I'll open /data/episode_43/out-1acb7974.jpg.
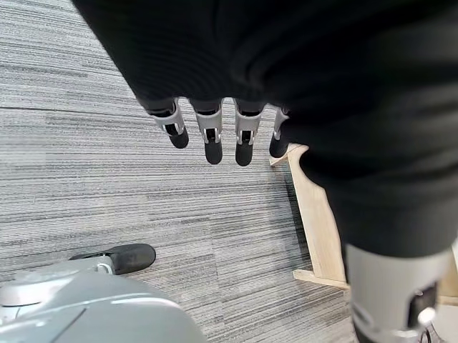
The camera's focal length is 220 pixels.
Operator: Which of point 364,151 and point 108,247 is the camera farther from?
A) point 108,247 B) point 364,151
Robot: A
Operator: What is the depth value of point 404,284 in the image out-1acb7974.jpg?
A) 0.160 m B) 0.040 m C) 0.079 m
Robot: C
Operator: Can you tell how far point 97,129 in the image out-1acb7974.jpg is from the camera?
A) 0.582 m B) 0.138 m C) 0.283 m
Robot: A
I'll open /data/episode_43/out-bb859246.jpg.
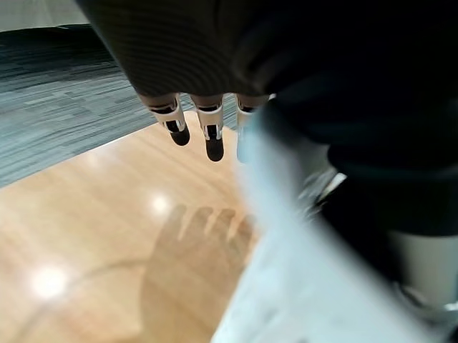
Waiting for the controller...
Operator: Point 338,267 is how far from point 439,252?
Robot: 0.029 m
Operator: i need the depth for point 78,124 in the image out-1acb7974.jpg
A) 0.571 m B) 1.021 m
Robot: A
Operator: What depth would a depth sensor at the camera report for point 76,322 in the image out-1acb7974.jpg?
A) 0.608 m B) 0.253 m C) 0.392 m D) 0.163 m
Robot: D
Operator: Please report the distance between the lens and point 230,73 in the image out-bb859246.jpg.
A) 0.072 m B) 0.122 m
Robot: A
